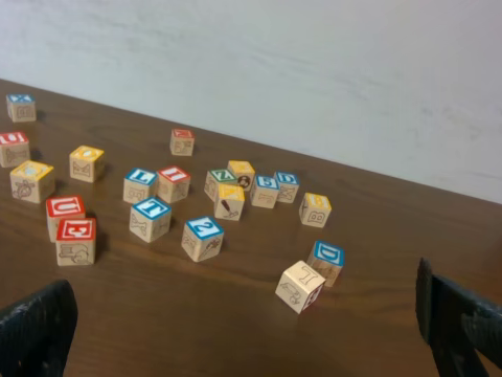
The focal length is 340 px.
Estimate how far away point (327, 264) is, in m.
0.336
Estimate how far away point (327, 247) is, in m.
0.354
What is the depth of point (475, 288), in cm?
40.4
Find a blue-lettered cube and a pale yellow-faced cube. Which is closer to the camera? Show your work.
Blue-lettered cube: pixel (150, 211), depth ≈ 33.8 cm
Pale yellow-faced cube: pixel (87, 162), depth ≈ 39.2 cm
Compare the depths: 33.8 < 39.2
Closer: blue-lettered cube
